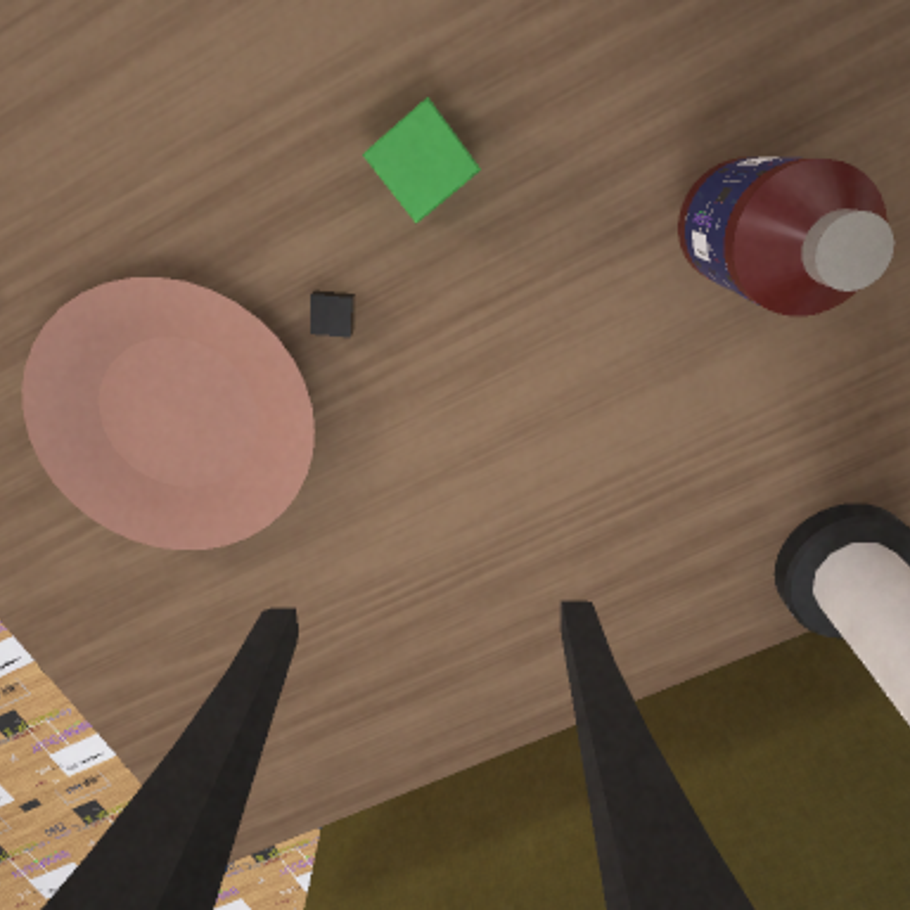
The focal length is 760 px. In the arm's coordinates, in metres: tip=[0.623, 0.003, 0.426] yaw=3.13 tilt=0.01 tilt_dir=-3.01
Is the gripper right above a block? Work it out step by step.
Block: pixel (332, 313)
Spot straight below the gripper: (453, 290)
Error right in the image: about -0.068 m
Error up in the image: about -0.009 m
Image right, in the arm's axes = (cos(yaw), sin(yaw)) = (cos(3.13), sin(3.13)) = (-1.000, 0.012)
Image up, in the arm's axes = (-sin(yaw), cos(yaw)) = (-0.012, -1.000)
Move = error right * image right + error up * image up = -0.068 * (-1.000, 0.012) + (-0.009) * (-0.012, -1.000) = (0.068, 0.008) m
Target = tip + move = (0.623, 0.003) + (0.068, 0.008) = (0.691, 0.011) m
Length of the move = sqrt(0.068^2 + 0.008^2) = 0.068 m
Lined up (within 0.02 m)? 0.068 >= 0.02, so no
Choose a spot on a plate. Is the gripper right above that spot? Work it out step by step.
Plate: pixel (169, 413)
Spot straight below the gripper: (453, 290)
Error right in the image: about -0.171 m
Error up in the image: about -0.066 m
Image right, in the arm's axes = (cos(yaw), sin(yaw)) = (cos(3.13), sin(3.13)) = (-1.000, 0.012)
Image up, in the arm's axes = (-sin(yaw), cos(yaw)) = (-0.012, -1.000)
Move = error right * image right + error up * image up = -0.171 * (-1.000, 0.012) + (-0.066) * (-0.012, -1.000) = (0.172, 0.064) m
Target = tip + move = (0.623, 0.003) + (0.172, 0.064) = (0.795, 0.067) m
Length of the move = sqrt(0.172^2 + 0.064^2) = 0.184 m
Lined up (within 0.02 m)? 0.184 >= 0.02, so no
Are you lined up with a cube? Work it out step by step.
Cube: pixel (423, 159)
Spot straight below the gripper: (453, 290)
Error right in the image: about -0.012 m
Error up in the image: about 0.070 m
Image right, in the arm's axes = (cos(yaw), sin(yaw)) = (cos(3.13), sin(3.13)) = (-1.000, 0.012)
Image up, in the arm's axes = (-sin(yaw), cos(yaw)) = (-0.012, -1.000)
Move = error right * image right + error up * image up = -0.012 * (-1.000, 0.012) + 0.070 * (-0.012, -1.000) = (0.011, -0.070) m
Target = tip + move = (0.623, 0.003) + (0.011, -0.070) = (0.634, -0.067) m
Length of the move = sqrt(0.011^2 + (-0.070)^2) = 0.071 m
Lined up (within 0.02 m)? 0.071 >= 0.02, so no
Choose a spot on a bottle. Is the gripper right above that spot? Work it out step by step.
Bottle: pixel (787, 231)
Spot straight below the gripper: (453, 290)
Error right in the image: about 0.140 m
Error up in the image: about 0.039 m
Image right, in the arm's axes = (cos(yaw), sin(yaw)) = (cos(3.13), sin(3.13)) = (-1.000, 0.012)
Image up, in the arm's axes = (-sin(yaw), cos(yaw)) = (-0.012, -1.000)
Move = error right * image right + error up * image up = 0.140 * (-1.000, 0.012) + 0.039 * (-0.012, -1.000) = (-0.140, -0.037) m
Target = tip + move = (0.623, 0.003) + (-0.140, -0.037) = (0.483, -0.034) m
Length of the move = sqrt((-0.140)^2 + (-0.037)^2) = 0.145 m
Lined up (within 0.02 m)? 0.145 >= 0.02, so no
